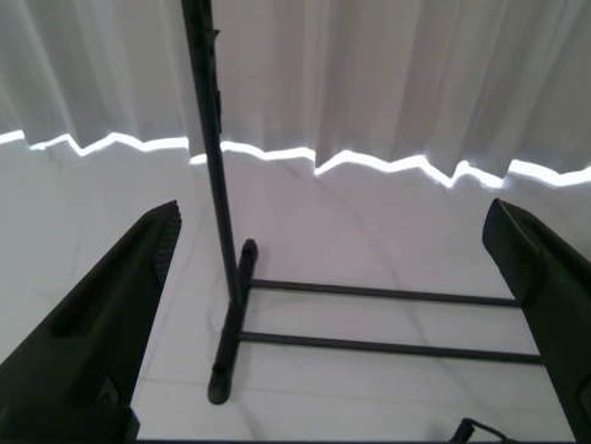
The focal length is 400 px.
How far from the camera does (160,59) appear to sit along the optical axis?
1.17 meters

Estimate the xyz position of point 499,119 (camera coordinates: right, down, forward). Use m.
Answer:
(0.620, -0.312, 1.196)

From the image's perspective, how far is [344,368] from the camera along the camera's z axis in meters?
0.81

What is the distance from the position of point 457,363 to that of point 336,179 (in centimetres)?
65.3

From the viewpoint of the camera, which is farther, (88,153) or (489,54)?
(88,153)

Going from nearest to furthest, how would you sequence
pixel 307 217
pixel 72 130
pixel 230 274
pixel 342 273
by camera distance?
pixel 230 274 < pixel 342 273 < pixel 307 217 < pixel 72 130

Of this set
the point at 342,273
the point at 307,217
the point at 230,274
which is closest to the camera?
the point at 230,274

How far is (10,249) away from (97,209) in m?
0.23

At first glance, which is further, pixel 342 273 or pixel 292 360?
pixel 342 273

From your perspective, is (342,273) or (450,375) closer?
(450,375)

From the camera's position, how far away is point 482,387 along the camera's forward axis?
782 millimetres

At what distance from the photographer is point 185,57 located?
44.02 inches

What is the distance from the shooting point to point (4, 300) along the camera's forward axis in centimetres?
91.0

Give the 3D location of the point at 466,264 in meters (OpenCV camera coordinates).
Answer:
(0.443, 0.110, 1.024)

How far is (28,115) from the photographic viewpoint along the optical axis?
4.252ft

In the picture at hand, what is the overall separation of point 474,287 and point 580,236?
421 mm

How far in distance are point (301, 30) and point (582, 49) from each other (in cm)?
76.5

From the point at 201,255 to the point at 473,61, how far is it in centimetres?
90.6

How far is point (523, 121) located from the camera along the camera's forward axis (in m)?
1.16

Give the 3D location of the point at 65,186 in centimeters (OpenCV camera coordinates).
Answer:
(-69.0, -10.5, 120.7)

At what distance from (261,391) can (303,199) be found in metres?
0.59

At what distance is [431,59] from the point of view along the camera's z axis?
1.11m

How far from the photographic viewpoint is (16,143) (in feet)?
4.45
